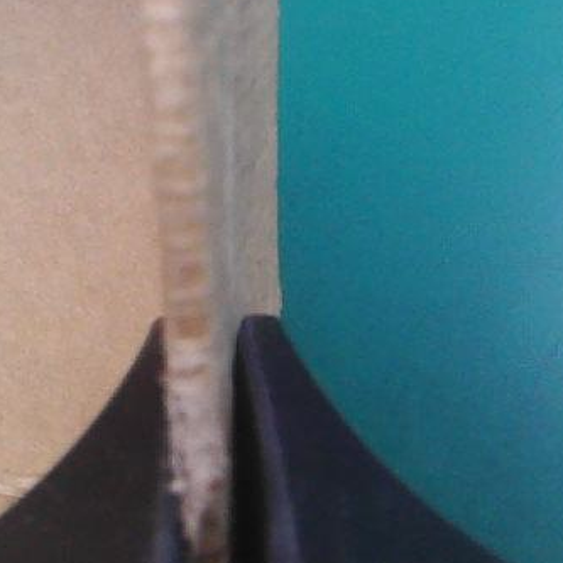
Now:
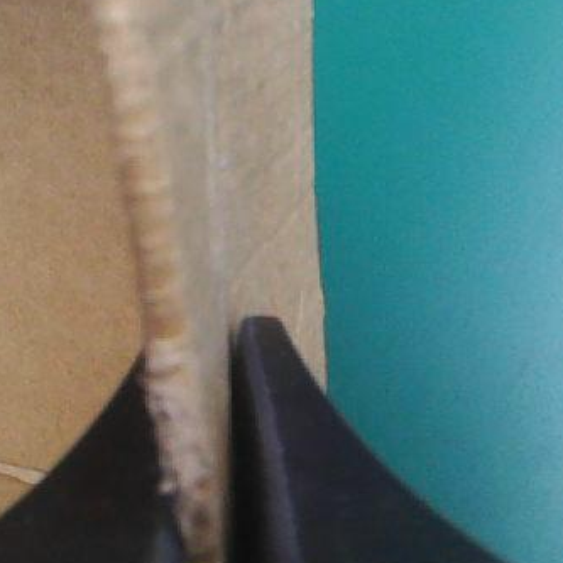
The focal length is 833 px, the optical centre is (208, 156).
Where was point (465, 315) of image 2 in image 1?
[468, 162]
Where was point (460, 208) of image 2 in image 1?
[463, 81]
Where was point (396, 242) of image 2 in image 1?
[413, 114]
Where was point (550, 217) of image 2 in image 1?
[533, 77]
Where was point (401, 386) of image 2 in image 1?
[420, 221]
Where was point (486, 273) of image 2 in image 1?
[483, 128]
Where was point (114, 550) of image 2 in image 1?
on the gripper
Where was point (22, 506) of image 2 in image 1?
on the gripper
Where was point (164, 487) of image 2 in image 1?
on the gripper
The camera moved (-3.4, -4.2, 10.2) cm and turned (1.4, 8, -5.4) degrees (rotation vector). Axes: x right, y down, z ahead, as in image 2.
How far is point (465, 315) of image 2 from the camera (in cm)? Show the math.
In image 1: (468, 162)
Lens distortion: small
With the camera's turn undone = (468, 162) rotated by (-1.4, -8, 5.4) degrees = (343, 200)
Parallax in x = 343 - 465 = -122 px
Pixels from centre = 343 - 208 = 135 px
Depth = (focal length * move right - pixels from centre * move ahead) / parallax = (833 * (-3.4) - 135 * 10.2) / (-122) = (-2832.2 - 1377) / (-122) = -4209.2 / (-122) = 34.5 cm
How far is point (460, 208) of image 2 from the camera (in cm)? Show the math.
In image 1: (463, 81)
Lens distortion: small
With the camera's turn undone = (463, 81) rotated by (-1.4, -8, 5.4) degrees = (345, 122)
Parallax in x = 345 - 460 = -115 px
Pixels from centre = 345 - 208 = 137 px
Depth = (focal length * move right - pixels from centre * move ahead) / parallax = (833 * (-3.4) - 137 * 10.2) / (-115) = (-2832.2 - 1397.4) / (-115) = -4229.6 / (-115) = 36.8 cm
